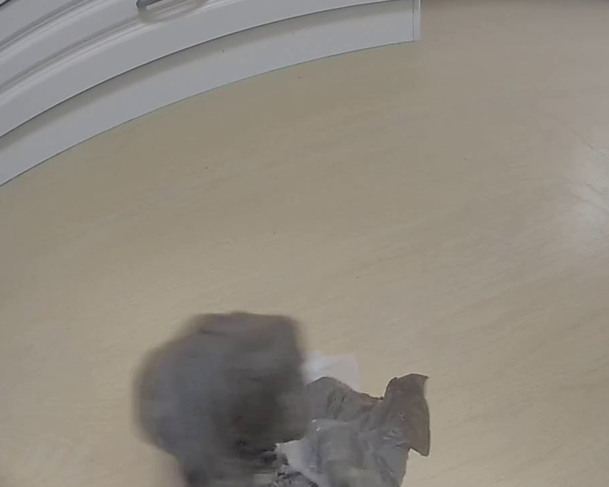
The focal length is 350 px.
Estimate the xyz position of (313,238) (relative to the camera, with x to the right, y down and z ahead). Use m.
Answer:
(0.008, -0.005, 0.297)

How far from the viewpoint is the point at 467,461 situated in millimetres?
164

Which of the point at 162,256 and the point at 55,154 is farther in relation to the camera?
the point at 55,154

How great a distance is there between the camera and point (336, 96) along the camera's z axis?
0.478 meters

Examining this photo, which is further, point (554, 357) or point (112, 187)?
point (112, 187)

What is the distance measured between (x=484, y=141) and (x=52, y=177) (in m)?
0.613

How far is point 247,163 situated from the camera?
0.392 metres

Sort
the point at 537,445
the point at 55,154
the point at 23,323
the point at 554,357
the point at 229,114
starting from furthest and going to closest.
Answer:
the point at 55,154 > the point at 229,114 > the point at 23,323 > the point at 554,357 > the point at 537,445

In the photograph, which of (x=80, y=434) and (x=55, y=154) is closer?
(x=80, y=434)

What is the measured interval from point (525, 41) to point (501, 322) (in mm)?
668

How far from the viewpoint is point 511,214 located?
0.945 ft

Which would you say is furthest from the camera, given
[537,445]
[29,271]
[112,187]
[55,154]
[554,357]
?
[55,154]

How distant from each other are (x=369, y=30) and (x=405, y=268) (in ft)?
1.638

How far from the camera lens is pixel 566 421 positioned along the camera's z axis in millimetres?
168

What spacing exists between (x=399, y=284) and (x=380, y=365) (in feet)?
0.217

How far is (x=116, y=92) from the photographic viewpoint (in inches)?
20.31

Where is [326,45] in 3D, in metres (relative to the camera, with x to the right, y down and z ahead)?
(0.042, -0.341, 0.575)

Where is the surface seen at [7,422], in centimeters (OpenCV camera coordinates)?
(-25.4, 14.3, 20.9)

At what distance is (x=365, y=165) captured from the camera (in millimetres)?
358

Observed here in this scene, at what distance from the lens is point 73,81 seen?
468 millimetres

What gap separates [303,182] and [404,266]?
140 millimetres

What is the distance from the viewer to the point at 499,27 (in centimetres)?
66.6

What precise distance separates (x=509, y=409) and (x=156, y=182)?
0.411 meters
